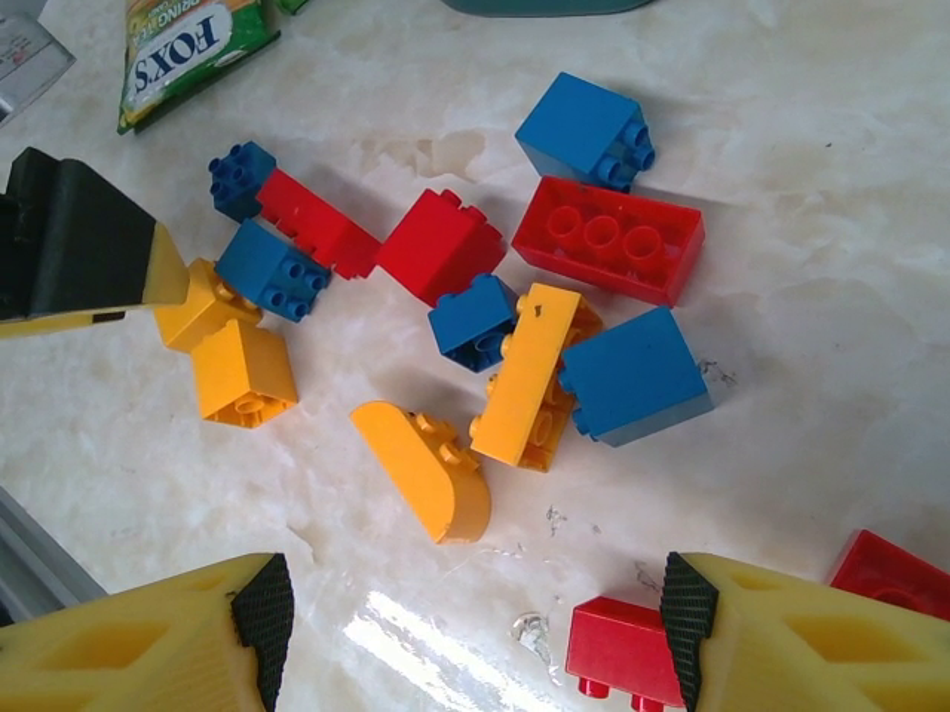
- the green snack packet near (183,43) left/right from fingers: 18.7 cm to the left
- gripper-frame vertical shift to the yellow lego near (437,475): 5.4 cm down
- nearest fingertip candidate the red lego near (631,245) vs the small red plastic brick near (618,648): the small red plastic brick
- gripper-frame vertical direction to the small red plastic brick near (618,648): down
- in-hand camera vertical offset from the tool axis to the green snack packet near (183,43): 9.6 cm up
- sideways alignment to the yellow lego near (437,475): 1.4 cm to the left
